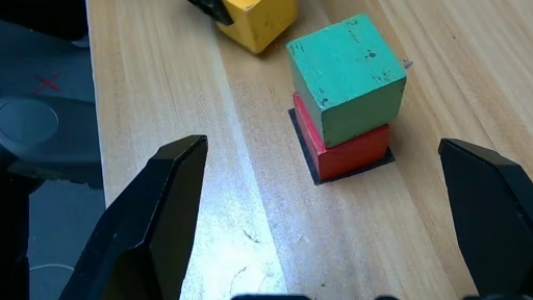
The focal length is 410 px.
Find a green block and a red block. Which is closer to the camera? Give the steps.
Green block: pixel (349, 76), depth ≈ 17.7 cm
Red block: pixel (334, 161), depth ≈ 21.8 cm
Compare the depths: 17.7 < 21.8
Closer to the camera: green block
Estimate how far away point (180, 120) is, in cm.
26.5
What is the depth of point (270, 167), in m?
0.24
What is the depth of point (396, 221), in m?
0.22
